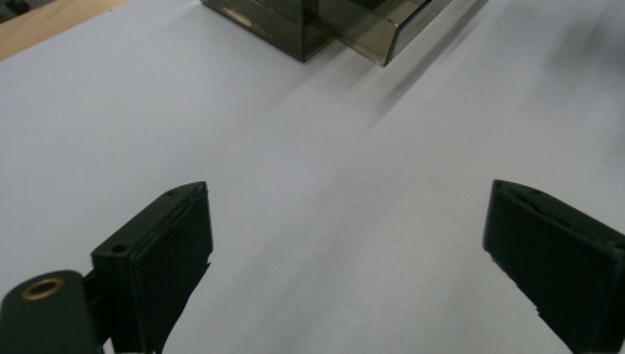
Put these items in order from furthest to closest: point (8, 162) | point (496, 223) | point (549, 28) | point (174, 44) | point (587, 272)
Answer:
point (549, 28) > point (174, 44) > point (8, 162) > point (496, 223) > point (587, 272)

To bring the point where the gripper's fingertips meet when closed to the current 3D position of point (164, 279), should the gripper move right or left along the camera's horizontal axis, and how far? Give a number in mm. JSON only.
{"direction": "left", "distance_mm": 43}

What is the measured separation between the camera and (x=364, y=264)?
181 mm

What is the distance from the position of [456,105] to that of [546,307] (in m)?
0.198

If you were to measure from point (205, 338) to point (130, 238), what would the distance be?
4.61 inches

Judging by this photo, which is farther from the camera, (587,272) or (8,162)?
(8,162)

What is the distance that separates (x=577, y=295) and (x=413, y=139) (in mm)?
169

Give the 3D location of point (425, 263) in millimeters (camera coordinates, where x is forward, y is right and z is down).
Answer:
(182, 64, 49)

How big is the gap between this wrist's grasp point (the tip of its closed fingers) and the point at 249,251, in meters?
0.090

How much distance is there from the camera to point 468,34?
0.292m

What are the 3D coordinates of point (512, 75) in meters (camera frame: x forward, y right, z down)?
(0.264, 0.166, -0.084)

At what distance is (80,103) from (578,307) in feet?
0.980

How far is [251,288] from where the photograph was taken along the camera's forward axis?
17.3 cm

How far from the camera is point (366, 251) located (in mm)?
184

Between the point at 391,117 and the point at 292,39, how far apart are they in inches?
3.94

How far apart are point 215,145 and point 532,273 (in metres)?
0.193

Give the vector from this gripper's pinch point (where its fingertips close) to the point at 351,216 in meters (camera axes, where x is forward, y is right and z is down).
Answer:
(0.082, 0.014, 0.016)

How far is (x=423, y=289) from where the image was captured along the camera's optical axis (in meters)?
0.174

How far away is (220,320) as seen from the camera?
0.164m

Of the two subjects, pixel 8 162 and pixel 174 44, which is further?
pixel 174 44

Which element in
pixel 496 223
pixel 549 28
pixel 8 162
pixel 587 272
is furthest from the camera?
pixel 549 28

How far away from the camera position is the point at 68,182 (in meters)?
0.204

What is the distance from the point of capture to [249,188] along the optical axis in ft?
0.671

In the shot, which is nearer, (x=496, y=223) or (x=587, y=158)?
(x=496, y=223)

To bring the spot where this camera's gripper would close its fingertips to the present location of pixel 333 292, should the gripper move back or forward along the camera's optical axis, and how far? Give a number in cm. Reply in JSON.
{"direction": "forward", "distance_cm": 5.9}

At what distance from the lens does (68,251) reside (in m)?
0.181

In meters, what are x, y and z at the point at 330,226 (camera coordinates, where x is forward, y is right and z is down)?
(0.192, 0.011, 0.029)
